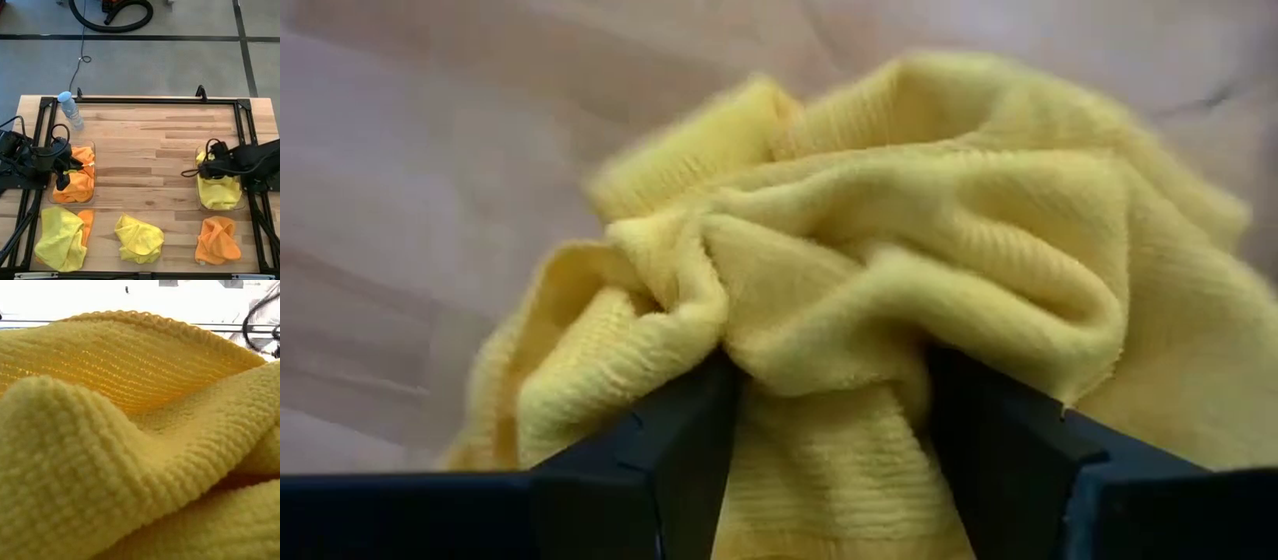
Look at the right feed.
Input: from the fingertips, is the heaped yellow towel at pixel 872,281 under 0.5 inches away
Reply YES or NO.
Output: NO.
